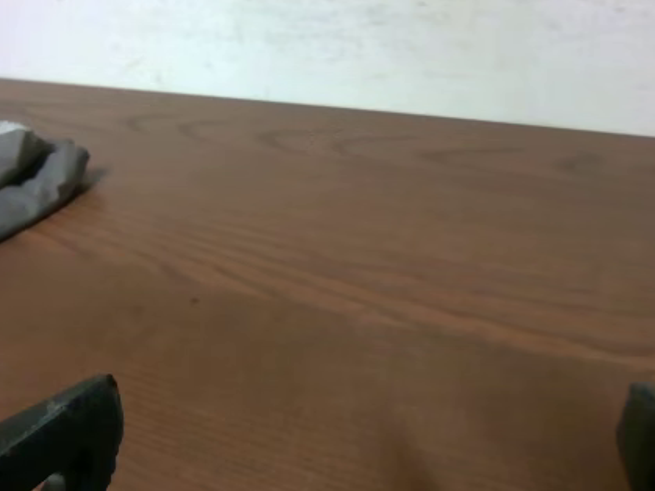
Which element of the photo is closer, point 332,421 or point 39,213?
point 332,421

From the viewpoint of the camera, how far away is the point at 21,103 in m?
0.757

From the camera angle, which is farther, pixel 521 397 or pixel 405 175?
pixel 405 175

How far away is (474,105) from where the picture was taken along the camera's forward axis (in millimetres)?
579

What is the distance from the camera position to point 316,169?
51.7 centimetres

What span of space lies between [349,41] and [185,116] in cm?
23.1

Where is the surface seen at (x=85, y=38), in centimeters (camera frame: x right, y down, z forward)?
(-35.2, -30.3, 76.2)

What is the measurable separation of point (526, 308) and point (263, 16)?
0.486 m

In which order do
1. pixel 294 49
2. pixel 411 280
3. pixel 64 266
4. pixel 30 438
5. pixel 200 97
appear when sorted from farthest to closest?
pixel 200 97 > pixel 294 49 > pixel 64 266 > pixel 411 280 > pixel 30 438

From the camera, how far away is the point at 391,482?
24.7cm

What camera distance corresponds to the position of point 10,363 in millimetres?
338

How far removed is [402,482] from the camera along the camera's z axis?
0.246 meters

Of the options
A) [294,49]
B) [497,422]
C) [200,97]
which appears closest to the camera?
[497,422]

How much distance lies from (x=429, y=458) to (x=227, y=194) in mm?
318

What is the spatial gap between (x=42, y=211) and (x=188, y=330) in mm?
226

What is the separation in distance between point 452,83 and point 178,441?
47.3 cm

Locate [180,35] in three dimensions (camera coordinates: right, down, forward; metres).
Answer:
(-0.195, -0.283, 0.692)

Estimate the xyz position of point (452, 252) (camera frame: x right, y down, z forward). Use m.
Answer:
(0.097, 0.005, 0.387)

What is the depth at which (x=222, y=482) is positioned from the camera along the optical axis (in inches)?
10.14

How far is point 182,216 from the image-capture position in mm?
465

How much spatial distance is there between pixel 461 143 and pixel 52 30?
2.096ft

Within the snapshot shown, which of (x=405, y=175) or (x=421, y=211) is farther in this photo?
(x=405, y=175)

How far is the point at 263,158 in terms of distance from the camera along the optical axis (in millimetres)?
547
